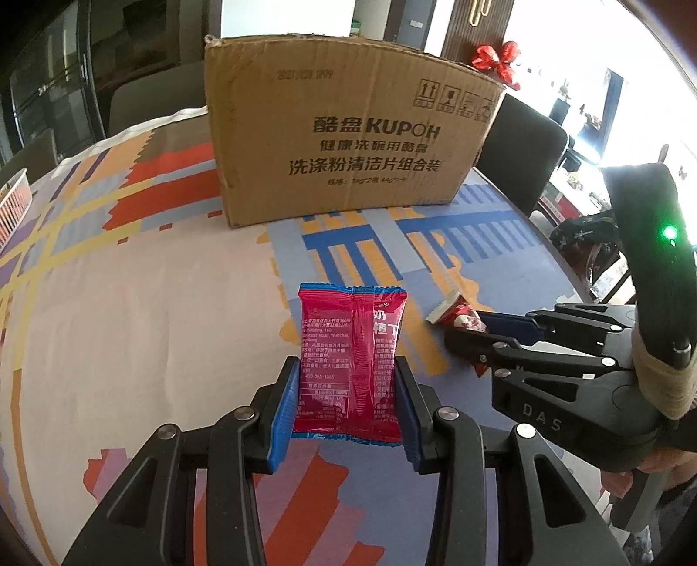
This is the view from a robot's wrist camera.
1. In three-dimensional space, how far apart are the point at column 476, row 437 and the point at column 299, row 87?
roughly 7.4 inches
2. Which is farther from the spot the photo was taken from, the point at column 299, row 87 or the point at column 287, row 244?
The point at column 287, row 244 sits farther back.
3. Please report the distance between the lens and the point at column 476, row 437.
Approximately 2.4 inches.
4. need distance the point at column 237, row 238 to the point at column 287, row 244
About 1.7 inches, straight-line.
